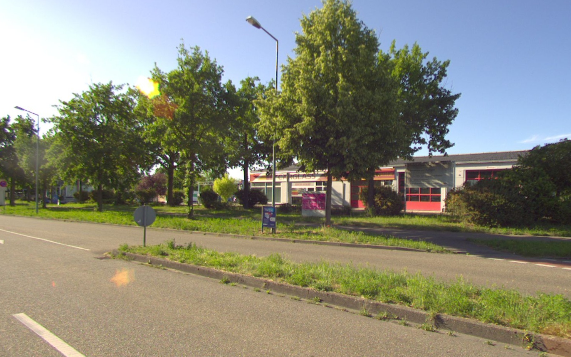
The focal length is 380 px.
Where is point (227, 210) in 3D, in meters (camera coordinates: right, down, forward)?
(-5.06, 2.74, 34.03)

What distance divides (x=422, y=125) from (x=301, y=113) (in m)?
9.53

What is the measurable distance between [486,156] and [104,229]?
30751 millimetres

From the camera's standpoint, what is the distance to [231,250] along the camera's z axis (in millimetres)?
12529

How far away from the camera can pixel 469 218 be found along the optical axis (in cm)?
1847

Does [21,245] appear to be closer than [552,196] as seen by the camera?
Yes

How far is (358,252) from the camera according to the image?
12.1m

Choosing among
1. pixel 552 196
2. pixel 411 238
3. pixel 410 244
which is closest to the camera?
pixel 410 244

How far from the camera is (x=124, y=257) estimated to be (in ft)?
33.5

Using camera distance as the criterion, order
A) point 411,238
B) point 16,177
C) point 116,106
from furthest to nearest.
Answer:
1. point 16,177
2. point 116,106
3. point 411,238

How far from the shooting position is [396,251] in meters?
12.7

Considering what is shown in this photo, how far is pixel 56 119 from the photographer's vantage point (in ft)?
98.1

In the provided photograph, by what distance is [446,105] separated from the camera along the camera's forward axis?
20.6 metres

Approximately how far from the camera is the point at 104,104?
31162mm

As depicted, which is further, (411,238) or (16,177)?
(16,177)

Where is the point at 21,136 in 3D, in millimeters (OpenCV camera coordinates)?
(-25438, -3949, 39223)

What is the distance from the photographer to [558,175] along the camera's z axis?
1919 centimetres

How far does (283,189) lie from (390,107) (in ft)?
98.8

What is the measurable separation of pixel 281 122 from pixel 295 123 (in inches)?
27.4

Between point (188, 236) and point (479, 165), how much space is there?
77.3 ft

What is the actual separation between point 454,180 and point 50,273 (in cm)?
2057

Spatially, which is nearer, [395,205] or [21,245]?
[21,245]

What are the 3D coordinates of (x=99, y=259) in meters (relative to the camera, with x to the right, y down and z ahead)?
(-4.85, 2.06, 10.36)
